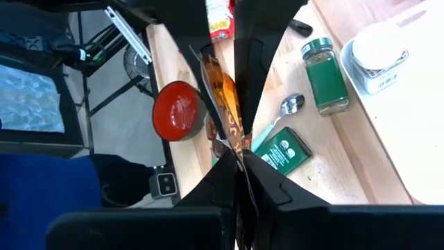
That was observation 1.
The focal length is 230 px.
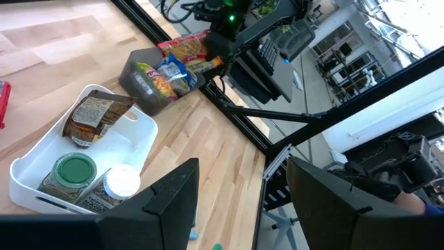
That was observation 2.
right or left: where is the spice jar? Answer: left
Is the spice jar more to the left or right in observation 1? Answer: right
